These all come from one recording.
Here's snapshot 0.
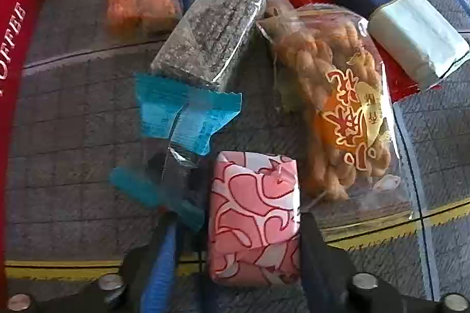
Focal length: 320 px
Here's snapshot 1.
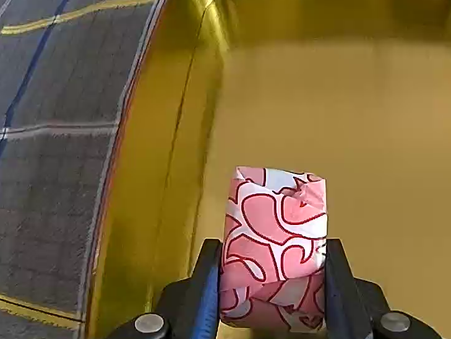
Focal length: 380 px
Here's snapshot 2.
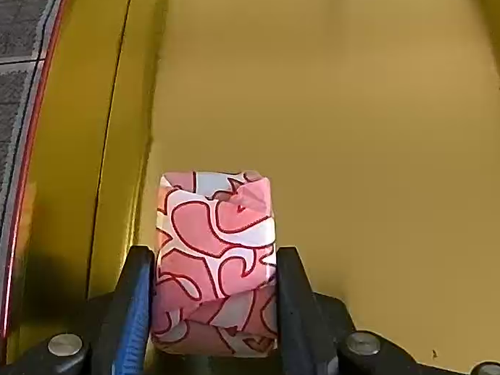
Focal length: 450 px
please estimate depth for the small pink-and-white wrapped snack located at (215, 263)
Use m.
It's roughly 0.106 metres from the lens.
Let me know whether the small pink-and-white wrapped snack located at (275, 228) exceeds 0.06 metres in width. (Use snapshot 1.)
no
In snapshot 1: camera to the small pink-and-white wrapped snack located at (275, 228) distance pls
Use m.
About 0.108 metres.
